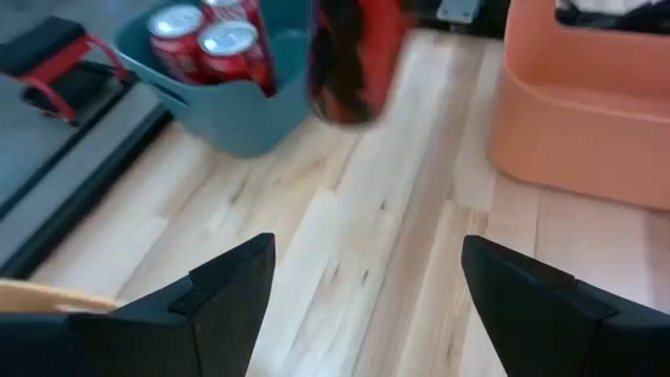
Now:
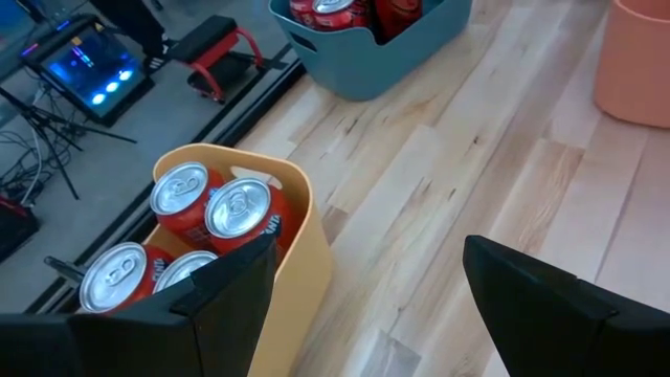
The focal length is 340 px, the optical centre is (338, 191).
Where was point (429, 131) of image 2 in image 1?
[331, 196]
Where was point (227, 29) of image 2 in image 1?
[70, 38]
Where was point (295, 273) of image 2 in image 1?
out of view
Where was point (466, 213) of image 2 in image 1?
[384, 301]
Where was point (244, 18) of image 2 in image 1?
[96, 22]
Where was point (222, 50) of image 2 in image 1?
[68, 61]
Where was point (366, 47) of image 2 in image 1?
[252, 101]
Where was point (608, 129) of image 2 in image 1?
[505, 188]
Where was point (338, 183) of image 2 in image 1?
hidden
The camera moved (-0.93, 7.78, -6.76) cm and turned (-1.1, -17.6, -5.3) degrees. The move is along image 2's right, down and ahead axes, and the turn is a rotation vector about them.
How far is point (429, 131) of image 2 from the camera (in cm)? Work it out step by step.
Same point in image 1: (331, 196)
Lens distortion: small
Corrected for the turn = (331, 196) rotated by (1.1, 17.6, 5.3) degrees = (438, 194)
Shift in y = 194 - 131 = 63 px
Pixels from centre = 194 - 191 = 3 px
Depth = (focal length · move down - pixels from centre · move ahead) / shift = (340 · 7.78 - 3 · (-6.76)) / 63 = (2645.2 - (-20.28)) / 63 = 2665.48 / 63 = 42.3 cm
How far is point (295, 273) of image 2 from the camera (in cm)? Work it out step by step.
Same point in image 1: out of view, so can't triangulate
Depth by eye ≈ 25.1 cm
